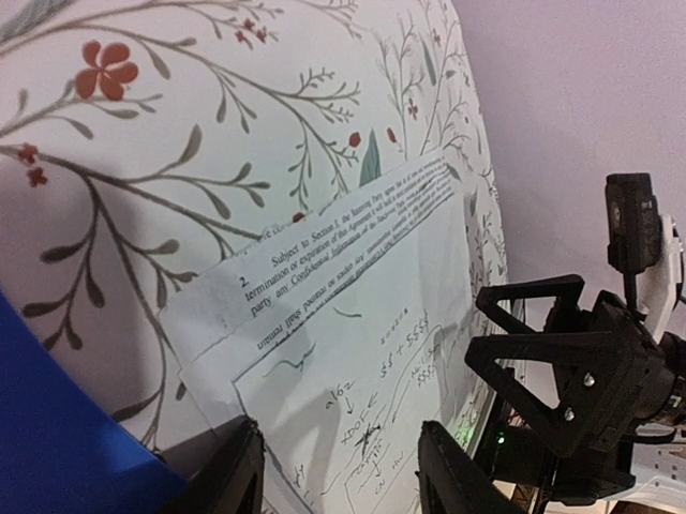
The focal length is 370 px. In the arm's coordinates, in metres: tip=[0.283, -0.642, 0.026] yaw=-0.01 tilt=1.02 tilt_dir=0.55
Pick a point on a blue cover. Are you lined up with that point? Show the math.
Blue cover: at (70, 460)
Spot straight below the gripper: (284, 420)
Gap right in the image ≈ -0.065 m
Gap up in the image ≈ 0.007 m (as if seen from straight overhead; perspective puts the point's pixel below the landing spot)
Image right, in the arm's axes = (cos(yaw), sin(yaw)) = (cos(-0.01), sin(-0.01)) = (1.000, -0.010)
Image up, in the arm's axes = (-sin(yaw), cos(yaw)) = (0.010, 1.000)
Move = gap right · image right + gap up · image up = -0.065 · (1.000, -0.010) + 0.007 · (0.010, 1.000) = (-0.065, 0.008) m
Target = tip + move = (0.283, -0.642) + (-0.065, 0.008) = (0.218, -0.634) m
Distance to move = √((-0.065)² + 0.008²) = 0.065 m
Lined up (within 0.02 m)? 0.065 ≥ 0.02, so no
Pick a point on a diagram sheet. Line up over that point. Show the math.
Diagram sheet: at (337, 342)
Spot straight below the gripper: (284, 420)
Gap right in the image ≈ 0.027 m
Gap up in the image ≈ 0.021 m
Image right, in the arm's axes = (cos(yaw), sin(yaw)) = (cos(-0.01), sin(-0.01)) = (1.000, -0.010)
Image up, in the arm's axes = (-sin(yaw), cos(yaw)) = (0.010, 1.000)
Move = gap right · image right + gap up · image up = 0.027 · (1.000, -0.010) + 0.021 · (0.010, 1.000) = (0.027, 0.021) m
Target = tip + move = (0.283, -0.642) + (0.027, 0.021) = (0.310, -0.621) m
Distance to move = √(0.027² + 0.021²) = 0.034 m
Lined up to begin with (within 0.02 m)? 0.034 ≥ 0.02, so no
